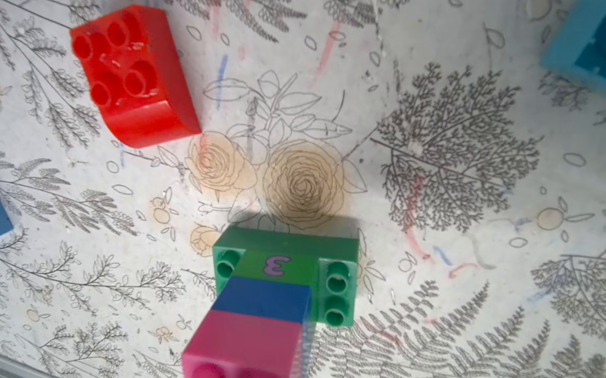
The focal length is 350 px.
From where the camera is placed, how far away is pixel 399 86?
0.442 feet

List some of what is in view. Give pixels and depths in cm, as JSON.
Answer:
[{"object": "pink brick", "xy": [242, 357], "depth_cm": 9.2}, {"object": "blue brick", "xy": [260, 300], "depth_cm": 11.4}]

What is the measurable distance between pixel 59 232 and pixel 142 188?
0.06 m

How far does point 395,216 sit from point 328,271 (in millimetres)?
39

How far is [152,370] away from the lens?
210 mm

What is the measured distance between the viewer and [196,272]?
0.589ft

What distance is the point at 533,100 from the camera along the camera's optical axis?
12.9cm

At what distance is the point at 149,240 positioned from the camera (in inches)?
7.02

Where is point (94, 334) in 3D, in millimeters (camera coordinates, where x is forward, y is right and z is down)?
(210, -133, 87)

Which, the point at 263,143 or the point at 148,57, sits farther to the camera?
the point at 263,143

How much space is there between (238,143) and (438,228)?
0.305 feet

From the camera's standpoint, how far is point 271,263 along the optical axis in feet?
0.44

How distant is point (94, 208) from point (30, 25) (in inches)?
3.24

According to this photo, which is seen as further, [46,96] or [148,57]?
[46,96]

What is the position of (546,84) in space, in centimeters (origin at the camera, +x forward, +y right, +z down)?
(12.7, 8.4, -3.4)

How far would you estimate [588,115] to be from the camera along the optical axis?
0.13 meters

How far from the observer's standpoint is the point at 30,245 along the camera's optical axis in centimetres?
19.5
